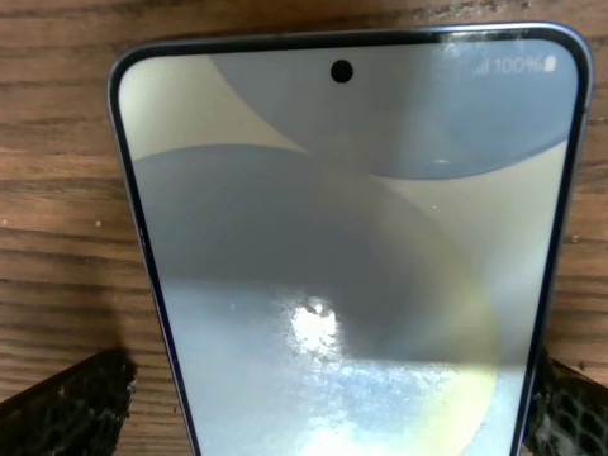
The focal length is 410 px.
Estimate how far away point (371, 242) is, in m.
0.077
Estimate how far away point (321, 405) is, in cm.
9.3
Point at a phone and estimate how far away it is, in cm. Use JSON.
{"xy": [348, 158], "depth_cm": 7.1}
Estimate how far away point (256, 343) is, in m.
0.087
